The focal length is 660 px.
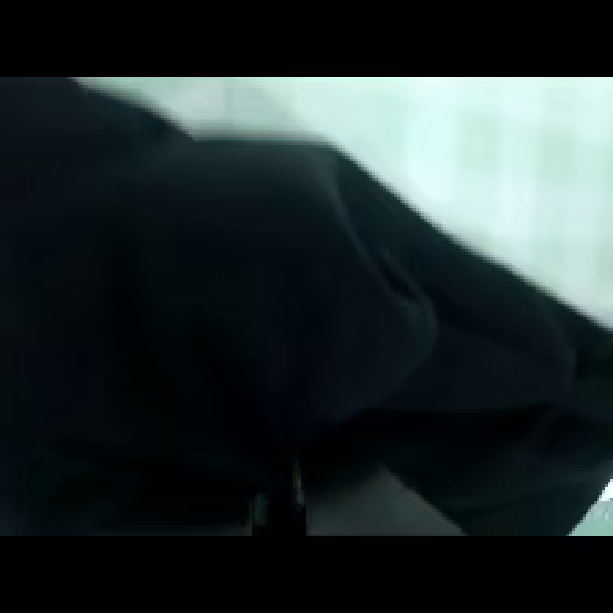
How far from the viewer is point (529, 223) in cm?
43.8

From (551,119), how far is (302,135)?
200mm

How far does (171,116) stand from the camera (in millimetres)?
293

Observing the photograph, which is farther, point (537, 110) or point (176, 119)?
point (537, 110)

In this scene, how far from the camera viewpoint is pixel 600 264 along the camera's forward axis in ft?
1.596

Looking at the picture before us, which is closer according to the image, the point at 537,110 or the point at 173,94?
the point at 173,94

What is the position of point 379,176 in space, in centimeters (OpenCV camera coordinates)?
(5.1, -7.8, 36.2)

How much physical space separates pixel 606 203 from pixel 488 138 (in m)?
0.136

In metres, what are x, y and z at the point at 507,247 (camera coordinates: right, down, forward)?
(0.144, -0.045, 0.428)

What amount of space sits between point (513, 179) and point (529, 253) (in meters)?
0.052

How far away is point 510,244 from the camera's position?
1.408ft

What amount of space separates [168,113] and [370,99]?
0.385ft

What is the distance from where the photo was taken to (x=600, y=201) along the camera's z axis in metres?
0.477

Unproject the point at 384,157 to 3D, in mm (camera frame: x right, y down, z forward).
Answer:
(54, -88, 362)

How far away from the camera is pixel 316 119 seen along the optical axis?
13.17 inches

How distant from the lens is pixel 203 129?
0.993ft

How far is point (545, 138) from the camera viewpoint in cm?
43.4

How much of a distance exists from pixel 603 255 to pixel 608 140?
8.3 cm

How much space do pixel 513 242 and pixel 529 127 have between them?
0.074 metres

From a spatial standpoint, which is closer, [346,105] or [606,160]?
[346,105]

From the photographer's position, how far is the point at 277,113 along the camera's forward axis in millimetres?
322
